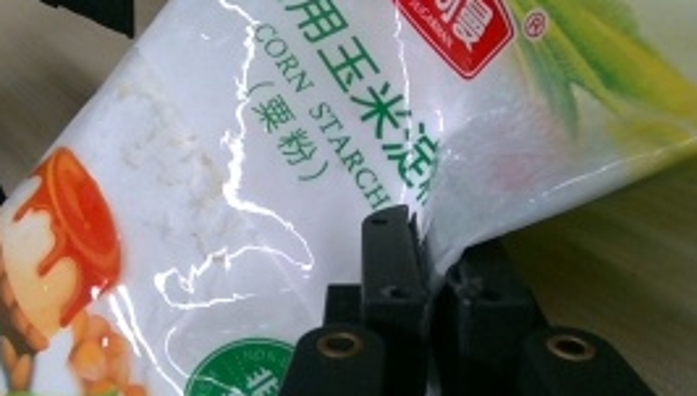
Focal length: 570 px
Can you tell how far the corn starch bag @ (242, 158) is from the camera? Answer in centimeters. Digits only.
9.8
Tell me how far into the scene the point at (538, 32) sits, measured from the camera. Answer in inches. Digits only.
3.6
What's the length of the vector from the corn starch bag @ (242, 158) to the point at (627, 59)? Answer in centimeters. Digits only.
6.5
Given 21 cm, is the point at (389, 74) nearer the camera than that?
Yes
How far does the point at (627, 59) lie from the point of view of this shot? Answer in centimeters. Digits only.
8.9
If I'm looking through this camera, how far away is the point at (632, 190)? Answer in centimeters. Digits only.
12.8
